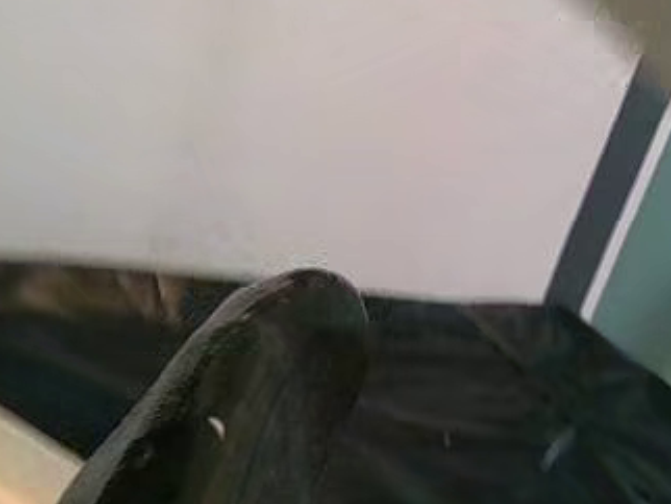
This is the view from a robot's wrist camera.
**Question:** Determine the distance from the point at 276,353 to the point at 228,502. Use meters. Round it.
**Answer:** 0.02 m.

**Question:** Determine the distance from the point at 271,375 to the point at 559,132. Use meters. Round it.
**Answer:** 0.83 m.

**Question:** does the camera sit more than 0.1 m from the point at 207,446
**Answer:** No.

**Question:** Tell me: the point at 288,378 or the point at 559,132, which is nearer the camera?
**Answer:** The point at 288,378.

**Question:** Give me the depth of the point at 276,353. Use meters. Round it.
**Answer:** 0.08 m.

